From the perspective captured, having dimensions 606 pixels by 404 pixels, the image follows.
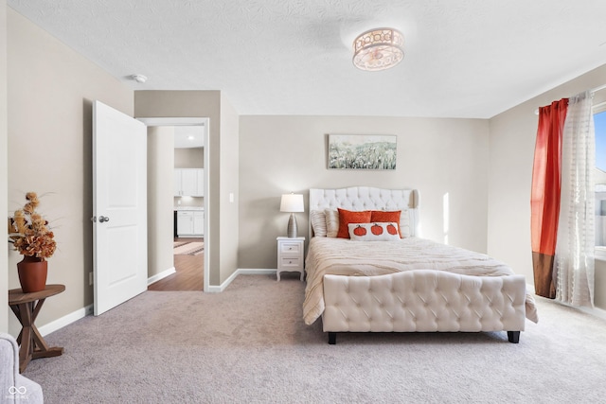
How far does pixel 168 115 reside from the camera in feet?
11.4

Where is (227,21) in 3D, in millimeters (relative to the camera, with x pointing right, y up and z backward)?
(-549, 1320, -2098)

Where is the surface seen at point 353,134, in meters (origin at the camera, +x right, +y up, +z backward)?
(0.77, 1.03, -4.39)

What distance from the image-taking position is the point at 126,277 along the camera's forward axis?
3109 mm

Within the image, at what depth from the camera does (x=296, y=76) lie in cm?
302

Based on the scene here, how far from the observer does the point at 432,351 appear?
210cm

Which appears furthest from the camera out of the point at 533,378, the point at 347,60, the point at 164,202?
the point at 164,202

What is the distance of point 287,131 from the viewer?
14.5 ft

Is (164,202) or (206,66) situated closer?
(206,66)

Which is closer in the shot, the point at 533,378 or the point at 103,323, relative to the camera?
the point at 533,378

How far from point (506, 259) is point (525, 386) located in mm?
2834

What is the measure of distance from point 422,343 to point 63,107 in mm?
3545

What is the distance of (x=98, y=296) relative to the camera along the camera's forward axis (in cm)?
270

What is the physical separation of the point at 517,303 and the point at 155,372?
2.62m

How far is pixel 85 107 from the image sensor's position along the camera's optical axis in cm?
272

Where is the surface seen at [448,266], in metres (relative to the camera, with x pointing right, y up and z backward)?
(1.15, -0.51, -2.27)

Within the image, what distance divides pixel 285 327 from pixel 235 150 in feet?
8.85

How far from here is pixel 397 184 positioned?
444cm

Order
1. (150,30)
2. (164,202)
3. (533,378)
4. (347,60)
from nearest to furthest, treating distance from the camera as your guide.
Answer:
1. (533,378)
2. (150,30)
3. (347,60)
4. (164,202)

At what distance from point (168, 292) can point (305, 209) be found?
2148mm

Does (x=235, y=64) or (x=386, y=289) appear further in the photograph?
(x=235, y=64)

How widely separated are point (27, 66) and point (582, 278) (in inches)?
204

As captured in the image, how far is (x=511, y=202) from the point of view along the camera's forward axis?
3.95 metres
